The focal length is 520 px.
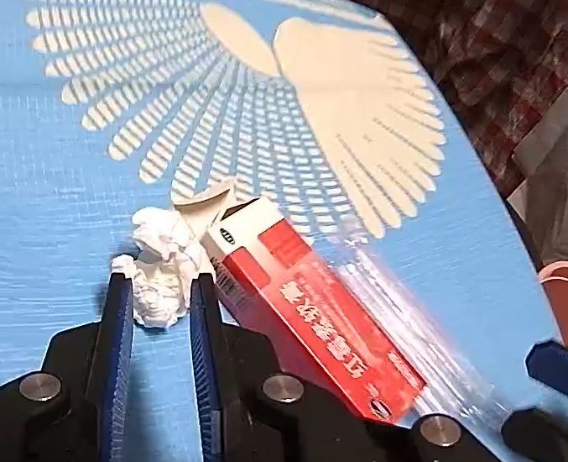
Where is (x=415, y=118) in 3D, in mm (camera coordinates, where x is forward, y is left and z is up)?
(326, -88, 70)

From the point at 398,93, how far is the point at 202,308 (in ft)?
0.868

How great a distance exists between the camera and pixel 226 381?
0.086 m

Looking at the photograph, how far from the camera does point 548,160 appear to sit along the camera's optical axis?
1.708ft

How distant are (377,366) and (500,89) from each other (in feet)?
1.554

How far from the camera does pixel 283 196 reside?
245mm

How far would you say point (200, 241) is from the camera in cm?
19.3

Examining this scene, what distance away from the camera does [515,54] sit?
1.662 feet

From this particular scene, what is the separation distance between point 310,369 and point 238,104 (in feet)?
0.454

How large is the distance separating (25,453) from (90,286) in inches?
4.70

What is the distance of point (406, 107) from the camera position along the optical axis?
1.081 feet

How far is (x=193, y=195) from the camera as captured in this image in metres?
0.219

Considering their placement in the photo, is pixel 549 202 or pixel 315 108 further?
pixel 549 202

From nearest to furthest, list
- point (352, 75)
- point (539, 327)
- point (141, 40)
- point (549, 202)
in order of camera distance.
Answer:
point (141, 40) < point (539, 327) < point (352, 75) < point (549, 202)

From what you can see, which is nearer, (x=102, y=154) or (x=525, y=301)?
(x=102, y=154)

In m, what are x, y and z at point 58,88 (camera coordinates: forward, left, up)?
(0.204, 0.098, 0.062)

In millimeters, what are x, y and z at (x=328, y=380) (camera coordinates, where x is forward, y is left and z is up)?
(182, -18, -54)

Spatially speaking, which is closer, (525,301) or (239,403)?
(239,403)

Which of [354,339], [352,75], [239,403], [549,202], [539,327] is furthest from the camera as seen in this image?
[549,202]

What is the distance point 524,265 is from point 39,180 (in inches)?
10.79

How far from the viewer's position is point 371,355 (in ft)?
0.635

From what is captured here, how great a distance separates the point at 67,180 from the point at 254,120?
10.4cm

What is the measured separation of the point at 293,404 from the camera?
0.263ft
